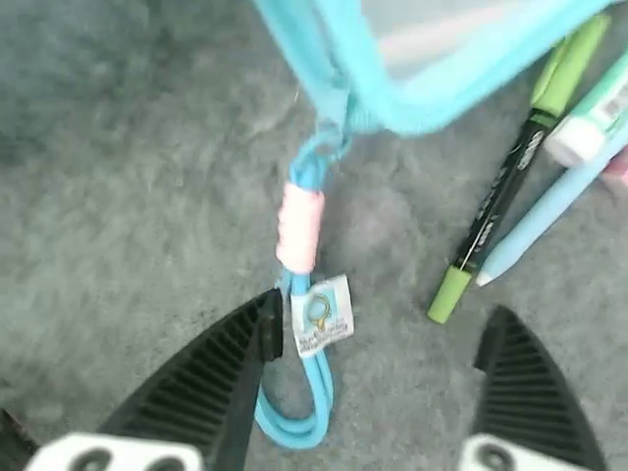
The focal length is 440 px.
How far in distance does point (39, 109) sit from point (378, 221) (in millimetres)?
141

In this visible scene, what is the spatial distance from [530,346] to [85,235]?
16.7 centimetres

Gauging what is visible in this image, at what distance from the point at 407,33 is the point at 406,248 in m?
0.089

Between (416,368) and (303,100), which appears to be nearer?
(303,100)

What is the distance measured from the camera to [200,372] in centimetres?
9.4

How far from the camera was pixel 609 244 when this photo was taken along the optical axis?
0.209 metres

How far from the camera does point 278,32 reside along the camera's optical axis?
0.170m

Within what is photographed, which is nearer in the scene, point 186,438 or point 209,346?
point 186,438

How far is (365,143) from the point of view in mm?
186

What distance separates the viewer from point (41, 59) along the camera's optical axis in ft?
0.543

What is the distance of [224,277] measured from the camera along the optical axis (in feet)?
0.632

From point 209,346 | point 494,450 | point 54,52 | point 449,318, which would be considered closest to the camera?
point 494,450

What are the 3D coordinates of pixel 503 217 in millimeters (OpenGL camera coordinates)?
(80, 8, -197)

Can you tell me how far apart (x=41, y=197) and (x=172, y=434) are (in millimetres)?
139

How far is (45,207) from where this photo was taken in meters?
0.178

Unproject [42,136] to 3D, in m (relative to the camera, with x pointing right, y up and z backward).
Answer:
(-0.109, 0.038, -0.172)

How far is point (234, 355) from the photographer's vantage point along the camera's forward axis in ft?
0.330

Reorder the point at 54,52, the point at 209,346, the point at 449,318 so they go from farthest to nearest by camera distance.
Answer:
the point at 449,318
the point at 54,52
the point at 209,346

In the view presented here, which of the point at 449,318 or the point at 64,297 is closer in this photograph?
the point at 64,297

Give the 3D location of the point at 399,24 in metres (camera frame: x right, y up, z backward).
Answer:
(0.030, 0.084, -0.175)

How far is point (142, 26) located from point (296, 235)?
0.320 ft

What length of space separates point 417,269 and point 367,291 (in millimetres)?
25

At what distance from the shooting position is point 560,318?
215mm
